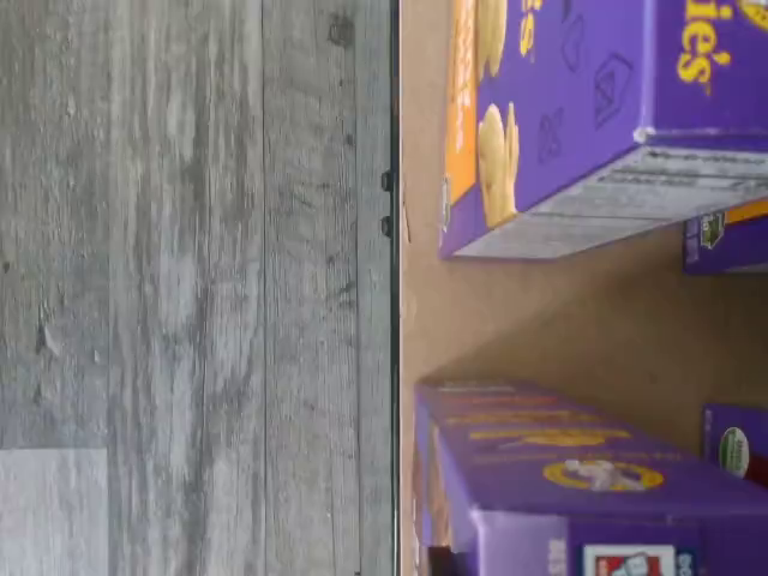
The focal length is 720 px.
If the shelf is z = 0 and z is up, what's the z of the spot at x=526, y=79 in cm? 14.2 cm
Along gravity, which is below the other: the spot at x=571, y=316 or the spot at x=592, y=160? the spot at x=571, y=316
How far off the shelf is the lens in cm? 30.6 cm
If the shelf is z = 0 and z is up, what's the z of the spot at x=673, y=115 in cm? 20.1 cm
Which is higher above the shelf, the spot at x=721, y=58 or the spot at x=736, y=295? the spot at x=721, y=58
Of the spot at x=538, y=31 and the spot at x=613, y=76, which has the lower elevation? the spot at x=538, y=31
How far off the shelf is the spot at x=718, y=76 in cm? 20.1 cm
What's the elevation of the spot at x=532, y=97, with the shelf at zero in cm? 14.6 cm
